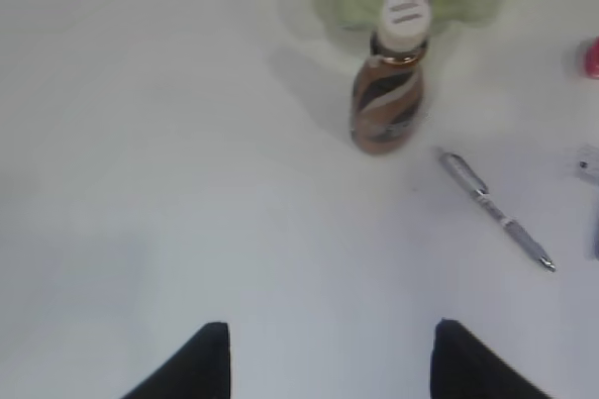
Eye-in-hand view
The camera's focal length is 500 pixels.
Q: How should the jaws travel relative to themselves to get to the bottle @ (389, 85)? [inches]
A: 1.7 in right, then 1.6 in up, then 10.3 in forward.
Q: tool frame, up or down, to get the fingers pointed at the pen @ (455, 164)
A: Down.
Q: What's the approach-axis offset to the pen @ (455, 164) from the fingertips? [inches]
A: Around 13.2 in.
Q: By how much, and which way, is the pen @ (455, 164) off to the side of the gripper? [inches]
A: 4.5 in right.
